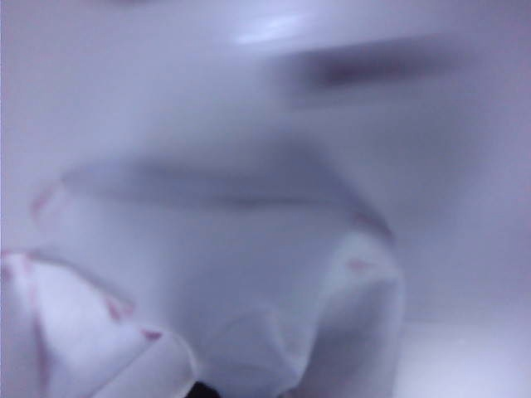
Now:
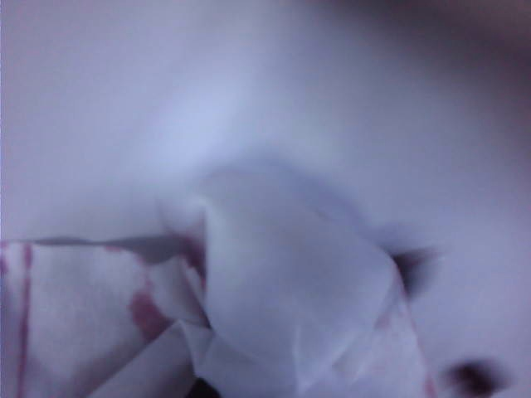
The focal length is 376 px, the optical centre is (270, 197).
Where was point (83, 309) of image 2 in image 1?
out of view
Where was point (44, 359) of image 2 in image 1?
out of view
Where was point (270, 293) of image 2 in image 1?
out of view
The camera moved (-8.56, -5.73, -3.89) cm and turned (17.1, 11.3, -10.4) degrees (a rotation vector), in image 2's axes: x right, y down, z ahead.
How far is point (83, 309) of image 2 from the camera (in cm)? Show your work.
In image 1: out of view, so can't triangulate
Estimated depth ≈ 11.4 cm
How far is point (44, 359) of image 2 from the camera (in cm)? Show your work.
In image 1: out of view, so can't triangulate
Estimated depth ≈ 11.4 cm
